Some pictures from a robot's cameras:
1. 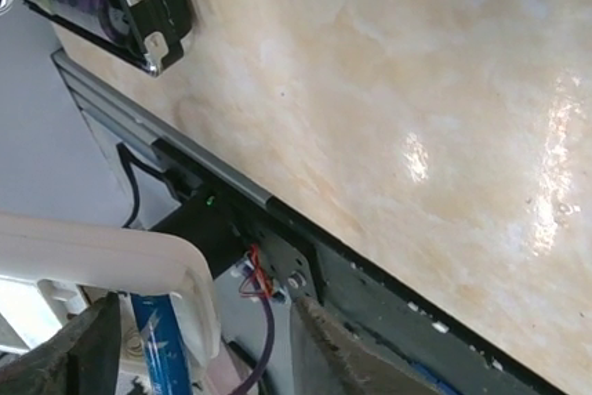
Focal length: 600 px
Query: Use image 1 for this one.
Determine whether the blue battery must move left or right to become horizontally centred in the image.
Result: Right.
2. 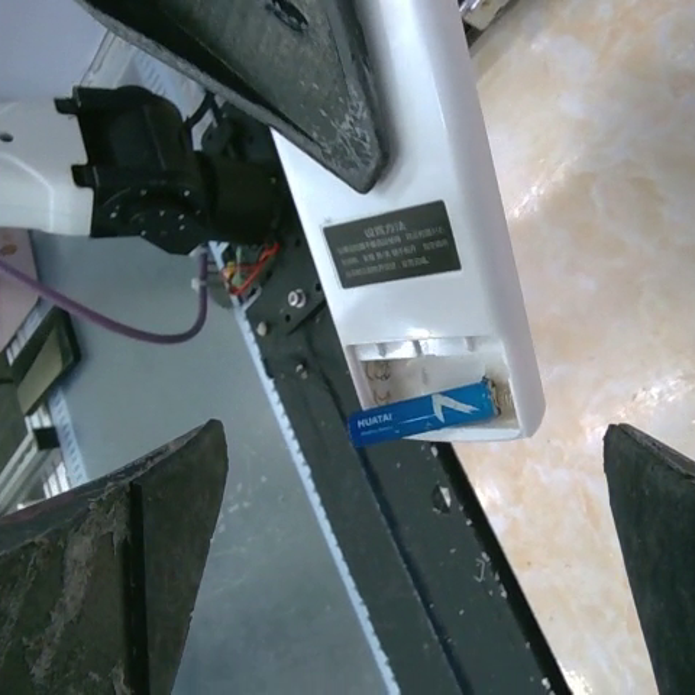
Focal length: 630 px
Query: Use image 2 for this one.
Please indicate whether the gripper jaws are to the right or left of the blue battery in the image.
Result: Left.
